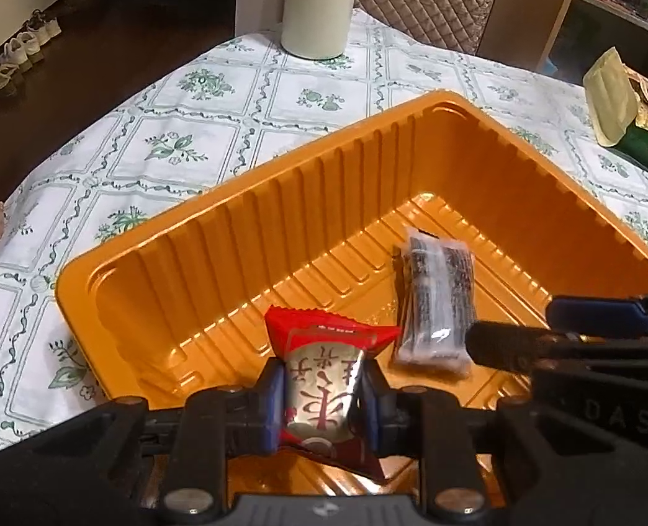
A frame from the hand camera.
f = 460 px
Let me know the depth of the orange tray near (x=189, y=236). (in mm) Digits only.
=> 204
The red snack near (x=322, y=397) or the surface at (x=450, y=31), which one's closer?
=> red snack near (x=322, y=397)
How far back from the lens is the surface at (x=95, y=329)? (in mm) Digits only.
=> 162
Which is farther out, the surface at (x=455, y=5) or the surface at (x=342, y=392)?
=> surface at (x=455, y=5)
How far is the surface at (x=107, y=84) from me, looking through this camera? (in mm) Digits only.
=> 1579
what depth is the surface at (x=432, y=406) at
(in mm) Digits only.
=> 93
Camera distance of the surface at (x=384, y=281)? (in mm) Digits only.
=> 272
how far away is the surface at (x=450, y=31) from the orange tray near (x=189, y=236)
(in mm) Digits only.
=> 1007
